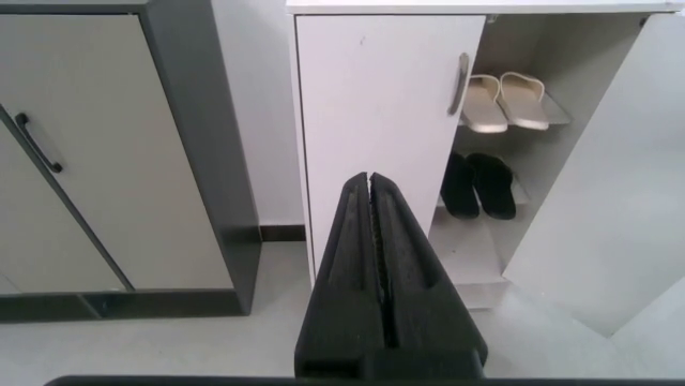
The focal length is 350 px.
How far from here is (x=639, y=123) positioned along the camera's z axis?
1.556ft

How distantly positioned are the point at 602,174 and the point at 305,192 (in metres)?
0.462

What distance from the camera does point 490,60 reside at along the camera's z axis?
2.232 ft

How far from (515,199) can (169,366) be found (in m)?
0.801

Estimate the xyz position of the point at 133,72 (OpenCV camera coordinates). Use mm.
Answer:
(-257, -153, 426)

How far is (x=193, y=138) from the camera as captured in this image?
0.520 metres

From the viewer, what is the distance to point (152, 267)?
2.247 ft

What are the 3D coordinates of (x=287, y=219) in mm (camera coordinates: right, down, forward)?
(-149, 59, 951)

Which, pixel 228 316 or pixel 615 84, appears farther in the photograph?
pixel 228 316

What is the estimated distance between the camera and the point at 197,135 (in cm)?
53.5

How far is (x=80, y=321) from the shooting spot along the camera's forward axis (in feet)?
2.665

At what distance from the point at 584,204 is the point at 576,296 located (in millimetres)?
210

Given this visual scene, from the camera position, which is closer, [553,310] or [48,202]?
[48,202]

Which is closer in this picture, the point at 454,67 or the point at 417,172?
the point at 454,67

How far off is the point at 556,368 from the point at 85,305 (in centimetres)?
105.2

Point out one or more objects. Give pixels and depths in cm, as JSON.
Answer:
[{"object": "floor", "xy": [161, 343], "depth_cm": 78.2}]

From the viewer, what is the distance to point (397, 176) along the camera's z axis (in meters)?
0.554

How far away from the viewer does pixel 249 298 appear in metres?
0.841
